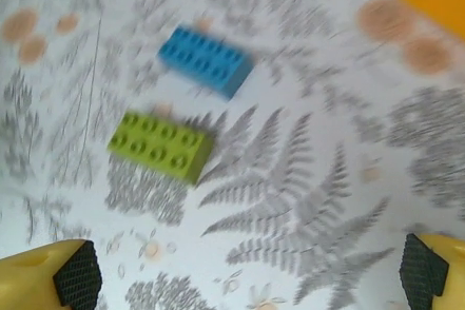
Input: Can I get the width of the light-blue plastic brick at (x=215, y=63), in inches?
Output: Best guess: 1.3 in.
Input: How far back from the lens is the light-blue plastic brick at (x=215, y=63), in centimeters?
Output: It's 29.0 cm away.
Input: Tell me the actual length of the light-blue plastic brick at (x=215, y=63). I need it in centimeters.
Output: Best guess, 6.5 cm.
